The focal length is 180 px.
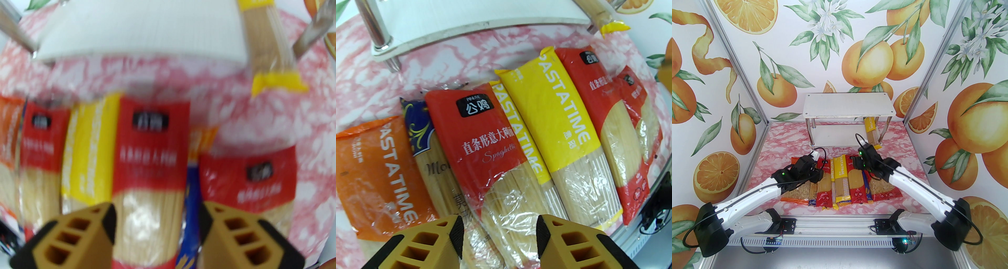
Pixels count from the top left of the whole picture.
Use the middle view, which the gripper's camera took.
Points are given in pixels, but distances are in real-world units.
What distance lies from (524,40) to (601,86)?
171 mm

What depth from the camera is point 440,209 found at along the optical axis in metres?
0.165

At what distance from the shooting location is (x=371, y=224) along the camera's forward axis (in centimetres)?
13.9

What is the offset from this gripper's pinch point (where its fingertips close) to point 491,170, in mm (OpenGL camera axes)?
(-2, 13, -72)

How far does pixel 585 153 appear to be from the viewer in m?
0.198

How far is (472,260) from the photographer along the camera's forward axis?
159 millimetres

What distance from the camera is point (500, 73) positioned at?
0.228 m

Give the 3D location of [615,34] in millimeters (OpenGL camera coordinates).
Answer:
(372, 322, -393)

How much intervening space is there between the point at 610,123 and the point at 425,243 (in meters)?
0.235

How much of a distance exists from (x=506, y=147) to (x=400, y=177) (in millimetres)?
118

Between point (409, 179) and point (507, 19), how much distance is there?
249 mm

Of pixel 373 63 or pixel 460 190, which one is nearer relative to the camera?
pixel 460 190

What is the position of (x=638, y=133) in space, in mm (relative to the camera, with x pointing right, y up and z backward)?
(267, 3, -255)

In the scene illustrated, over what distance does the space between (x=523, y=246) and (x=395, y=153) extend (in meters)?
0.168

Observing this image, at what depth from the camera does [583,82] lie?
8.09 inches

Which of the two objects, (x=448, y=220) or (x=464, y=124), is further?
(x=464, y=124)

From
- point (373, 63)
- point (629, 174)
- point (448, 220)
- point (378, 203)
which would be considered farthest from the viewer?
point (373, 63)

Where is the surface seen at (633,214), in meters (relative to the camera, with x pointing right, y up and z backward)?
(0.208, -0.122, -0.189)

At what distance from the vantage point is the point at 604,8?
0.784 feet

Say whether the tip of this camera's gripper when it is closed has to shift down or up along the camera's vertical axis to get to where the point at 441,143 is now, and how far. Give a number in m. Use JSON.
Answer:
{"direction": "up", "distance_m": 0.038}

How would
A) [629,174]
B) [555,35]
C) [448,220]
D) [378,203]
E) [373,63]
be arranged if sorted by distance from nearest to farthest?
[448,220] → [378,203] → [629,174] → [373,63] → [555,35]

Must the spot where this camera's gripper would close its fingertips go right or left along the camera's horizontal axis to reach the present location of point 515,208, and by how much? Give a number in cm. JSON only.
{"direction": "right", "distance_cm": 2.1}

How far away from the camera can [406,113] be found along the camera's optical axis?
0.176 metres

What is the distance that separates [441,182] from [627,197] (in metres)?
0.250

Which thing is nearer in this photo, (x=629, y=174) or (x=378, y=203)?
(x=378, y=203)

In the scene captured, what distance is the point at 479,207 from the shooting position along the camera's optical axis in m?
0.159

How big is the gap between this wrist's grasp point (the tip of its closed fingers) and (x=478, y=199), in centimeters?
7.0
